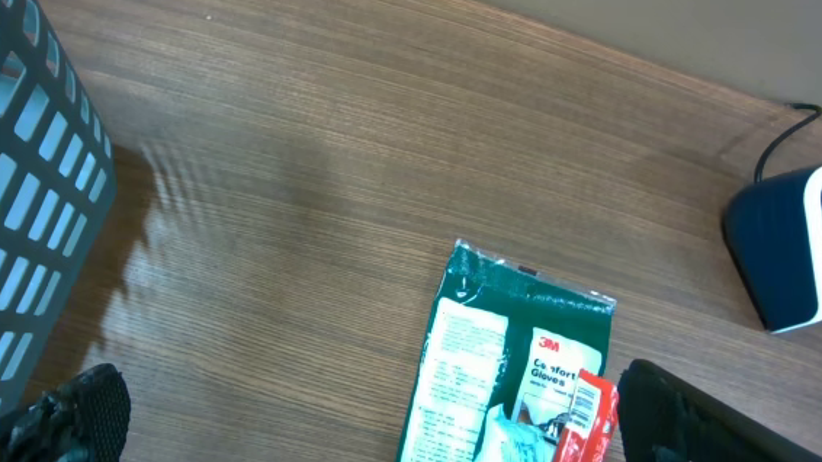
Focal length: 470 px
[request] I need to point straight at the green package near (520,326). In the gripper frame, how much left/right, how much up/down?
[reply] right 10.6cm; down 14.5cm
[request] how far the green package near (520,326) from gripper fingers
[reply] about 27.2cm
